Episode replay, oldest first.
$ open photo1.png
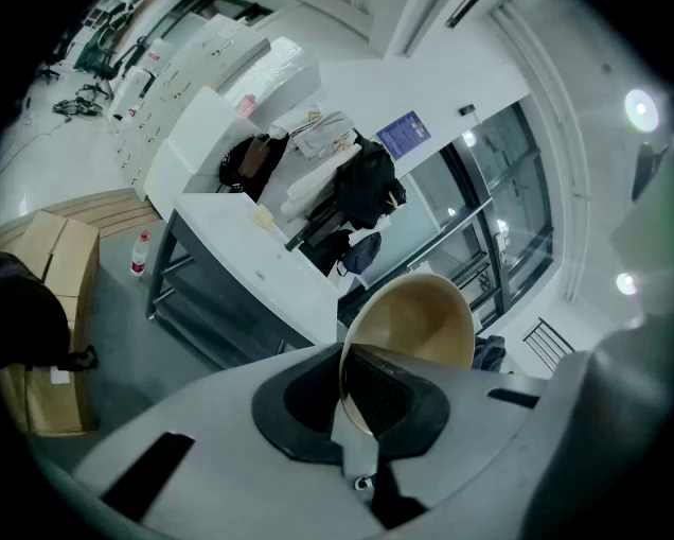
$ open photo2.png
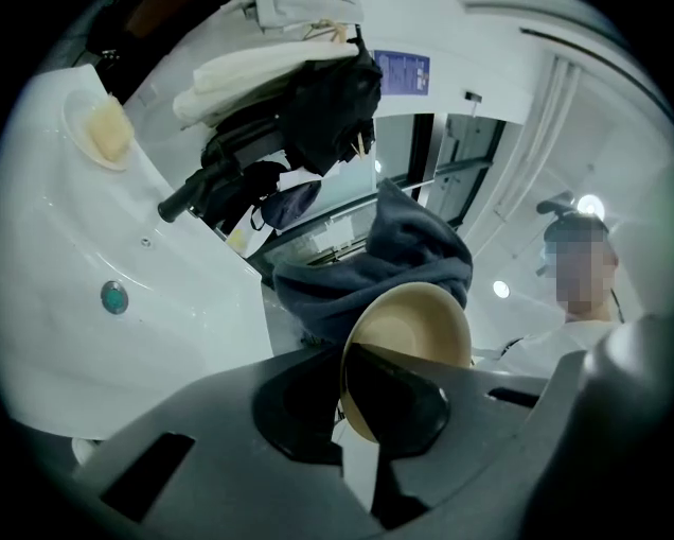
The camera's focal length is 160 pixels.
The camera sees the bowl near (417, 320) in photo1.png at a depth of five inches.
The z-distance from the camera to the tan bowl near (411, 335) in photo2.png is five inches.
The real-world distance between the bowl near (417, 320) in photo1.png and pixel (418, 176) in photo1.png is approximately seventy-seven inches.
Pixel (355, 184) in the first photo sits thirty-six inches from the camera.
